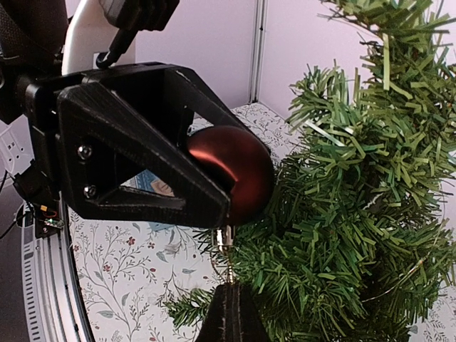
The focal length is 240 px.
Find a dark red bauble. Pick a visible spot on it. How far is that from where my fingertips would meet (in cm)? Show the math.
Where the fingertips would meet: at (232, 294), depth ≈ 9.3 cm
Dark red bauble: at (231, 154), depth ≈ 9.3 cm
Forward = object depth - fingertip depth = 9.3 - 9.3 = 0.0 cm
Right of the fingertips ≈ 0.0 cm
Down from the fingertips ≈ -5.8 cm
Straight-line distance = √(forward² + right² + down²) = √(0.0² + 0.0² + (-5.8)²) = 5.8 cm
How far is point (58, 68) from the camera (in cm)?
12.8
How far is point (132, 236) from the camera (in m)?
0.46
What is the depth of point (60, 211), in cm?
48.8
